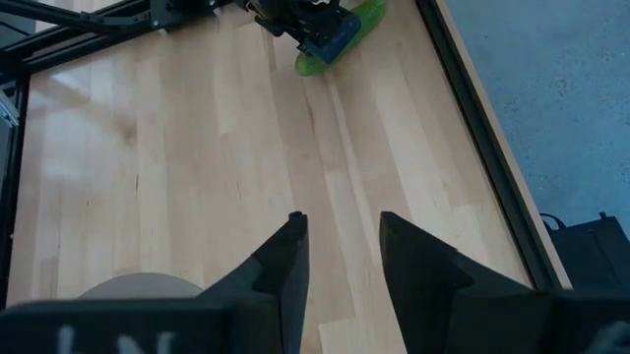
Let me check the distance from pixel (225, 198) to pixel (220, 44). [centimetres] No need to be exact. 27
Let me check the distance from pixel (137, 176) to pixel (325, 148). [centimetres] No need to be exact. 30
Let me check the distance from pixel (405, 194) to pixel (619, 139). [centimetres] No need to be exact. 118
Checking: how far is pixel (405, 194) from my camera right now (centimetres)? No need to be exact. 40
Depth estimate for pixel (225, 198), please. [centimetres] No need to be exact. 45
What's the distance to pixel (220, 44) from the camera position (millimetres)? 538
